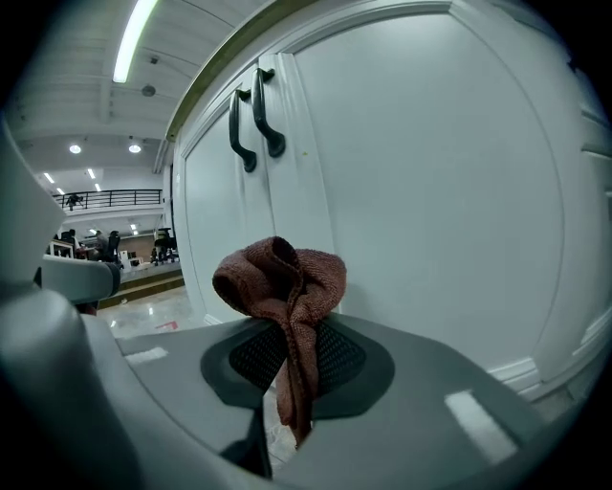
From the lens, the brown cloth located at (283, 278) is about 9.1 centimeters away.
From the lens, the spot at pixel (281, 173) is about 11.6 centimeters away.
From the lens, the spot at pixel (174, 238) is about 224.5 centimeters away.
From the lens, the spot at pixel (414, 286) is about 7.8 centimeters away.
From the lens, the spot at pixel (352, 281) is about 9.9 centimeters away.
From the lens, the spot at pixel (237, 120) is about 11.2 centimeters away.
